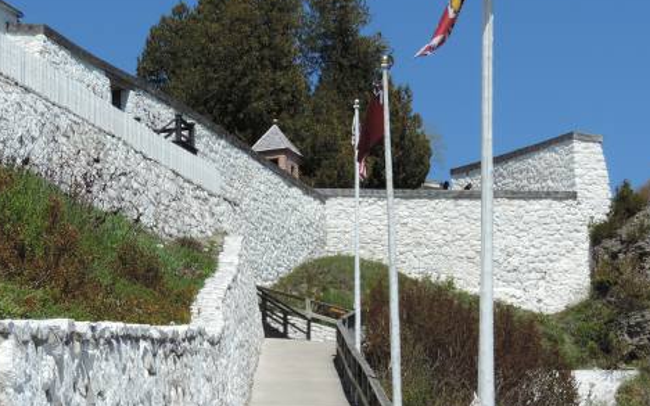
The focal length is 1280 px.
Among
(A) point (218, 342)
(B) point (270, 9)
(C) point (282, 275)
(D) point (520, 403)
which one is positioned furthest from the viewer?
(B) point (270, 9)

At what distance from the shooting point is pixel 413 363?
2614 cm

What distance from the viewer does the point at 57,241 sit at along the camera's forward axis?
44.0 feet

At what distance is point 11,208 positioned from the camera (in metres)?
14.0

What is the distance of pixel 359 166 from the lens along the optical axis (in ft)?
78.9

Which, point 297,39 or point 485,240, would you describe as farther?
point 297,39

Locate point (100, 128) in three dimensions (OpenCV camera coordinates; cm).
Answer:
(-450, -150, 2587)

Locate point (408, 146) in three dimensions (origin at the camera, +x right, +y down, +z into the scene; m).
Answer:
(3.67, -2.51, 56.37)

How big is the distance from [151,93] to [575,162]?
18.0 metres

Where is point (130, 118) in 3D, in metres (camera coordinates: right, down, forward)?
(-4.15, -1.81, 27.60)

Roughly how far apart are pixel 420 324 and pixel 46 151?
34.2 ft

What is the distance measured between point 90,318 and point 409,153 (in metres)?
45.4

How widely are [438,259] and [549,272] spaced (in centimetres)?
379

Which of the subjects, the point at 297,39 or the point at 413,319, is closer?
the point at 413,319

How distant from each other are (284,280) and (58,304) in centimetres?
2852

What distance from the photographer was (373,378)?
62.0ft

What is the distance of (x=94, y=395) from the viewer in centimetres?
801

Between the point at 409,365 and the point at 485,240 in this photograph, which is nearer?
the point at 485,240

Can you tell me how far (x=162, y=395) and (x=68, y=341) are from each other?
10.8ft

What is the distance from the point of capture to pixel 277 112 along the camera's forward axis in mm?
55958

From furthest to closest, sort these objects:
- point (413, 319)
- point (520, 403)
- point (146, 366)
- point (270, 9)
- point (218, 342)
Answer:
point (270, 9) → point (413, 319) → point (520, 403) → point (218, 342) → point (146, 366)

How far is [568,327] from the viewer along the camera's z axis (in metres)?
40.9

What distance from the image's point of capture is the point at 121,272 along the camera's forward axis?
55.0 ft
